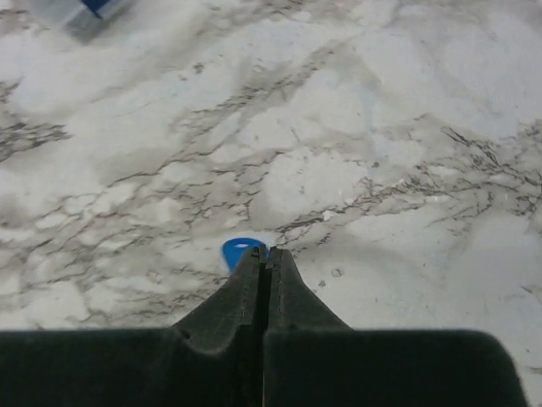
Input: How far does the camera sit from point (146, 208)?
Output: It's roughly 27.9 centimeters from the lens.
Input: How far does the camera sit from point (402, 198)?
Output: It's roughly 25.8 centimeters from the lens.
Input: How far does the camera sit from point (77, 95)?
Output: It's roughly 29.1 centimeters from the lens.
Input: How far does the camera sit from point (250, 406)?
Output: It's roughly 6.4 centimeters from the lens.
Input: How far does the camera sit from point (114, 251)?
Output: It's roughly 28.0 centimeters from the lens.
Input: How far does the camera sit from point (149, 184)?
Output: It's roughly 28.0 centimeters from the lens.
